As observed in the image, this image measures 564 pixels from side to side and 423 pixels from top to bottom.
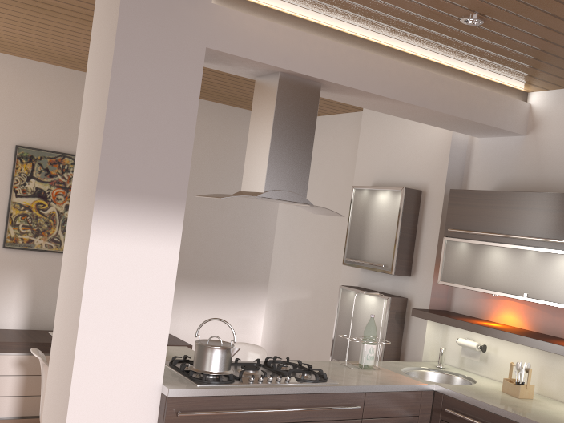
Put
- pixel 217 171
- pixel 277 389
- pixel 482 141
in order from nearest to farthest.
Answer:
pixel 277 389, pixel 482 141, pixel 217 171

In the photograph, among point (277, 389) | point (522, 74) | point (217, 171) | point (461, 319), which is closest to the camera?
point (277, 389)

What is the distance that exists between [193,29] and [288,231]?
3.60 m

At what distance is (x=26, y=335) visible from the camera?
550 centimetres

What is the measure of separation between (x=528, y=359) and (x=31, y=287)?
3.83 meters

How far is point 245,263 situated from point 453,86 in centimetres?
324

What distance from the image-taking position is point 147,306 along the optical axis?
10.4 ft

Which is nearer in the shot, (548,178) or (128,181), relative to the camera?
(128,181)

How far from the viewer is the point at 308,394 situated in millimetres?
3510

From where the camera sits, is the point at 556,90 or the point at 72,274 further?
the point at 556,90

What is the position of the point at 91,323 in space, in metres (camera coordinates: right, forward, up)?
(-0.80, 3.04, -0.47)

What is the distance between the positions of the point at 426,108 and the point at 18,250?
11.4 feet

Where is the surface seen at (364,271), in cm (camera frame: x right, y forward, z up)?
(62, 531, -46)

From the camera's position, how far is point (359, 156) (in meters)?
5.55

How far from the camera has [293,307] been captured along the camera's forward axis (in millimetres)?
6390

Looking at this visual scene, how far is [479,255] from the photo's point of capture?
411 cm

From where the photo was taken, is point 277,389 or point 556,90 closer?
point 277,389

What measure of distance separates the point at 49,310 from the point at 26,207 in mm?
850

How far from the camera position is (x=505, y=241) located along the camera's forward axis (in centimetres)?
395

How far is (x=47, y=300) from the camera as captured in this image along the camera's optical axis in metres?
5.83

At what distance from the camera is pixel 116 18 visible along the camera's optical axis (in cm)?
306

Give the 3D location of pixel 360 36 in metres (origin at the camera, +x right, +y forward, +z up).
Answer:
(0.40, 3.67, 0.90)

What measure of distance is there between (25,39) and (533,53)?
11.0 ft
